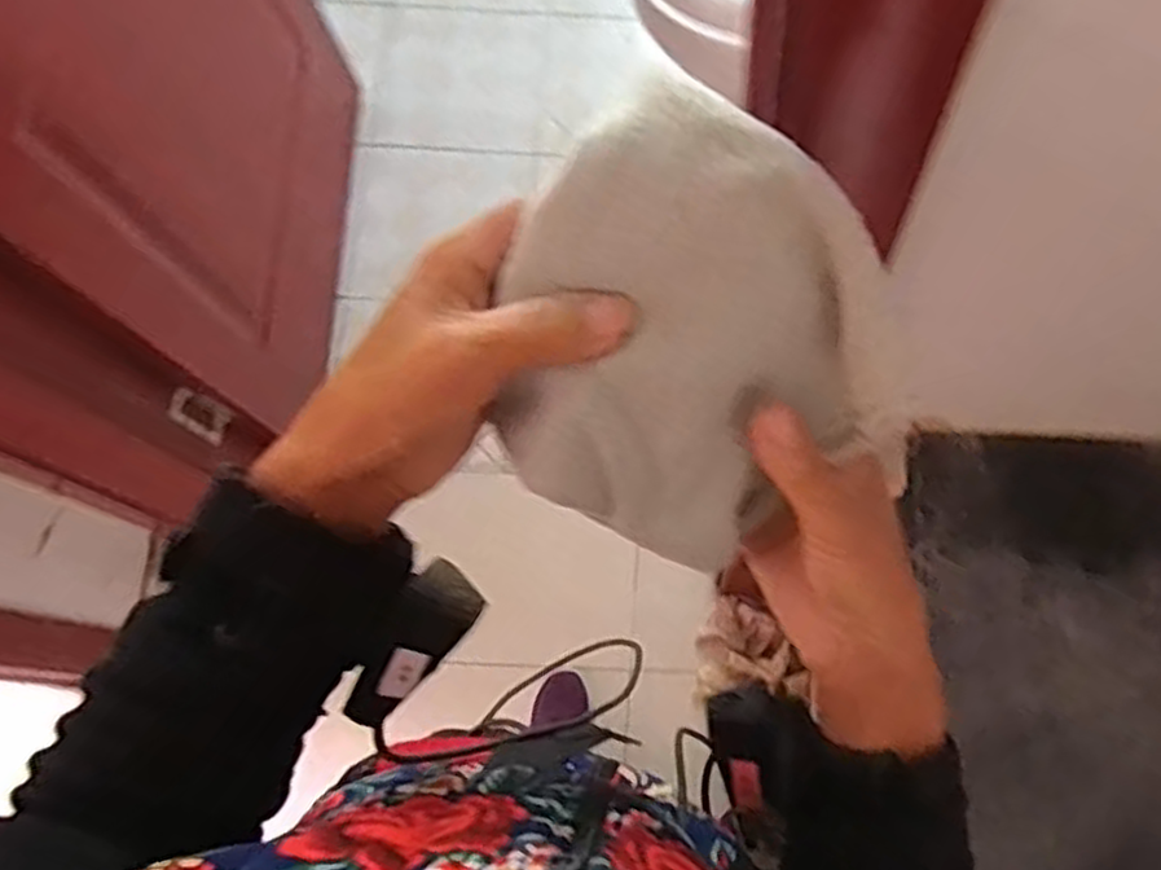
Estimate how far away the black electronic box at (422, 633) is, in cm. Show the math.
Edge pixels: (464, 575), (344, 714)
True size ≈ 7.3 cm
Size in the image = √((464 − 344)² + (714 − 575)²) = 184 px
Focal length ≈ 910 px
Distance = focal length × true size ÷ size in the image = 910 × 7.3 ÷ 184 = 36.1 cm
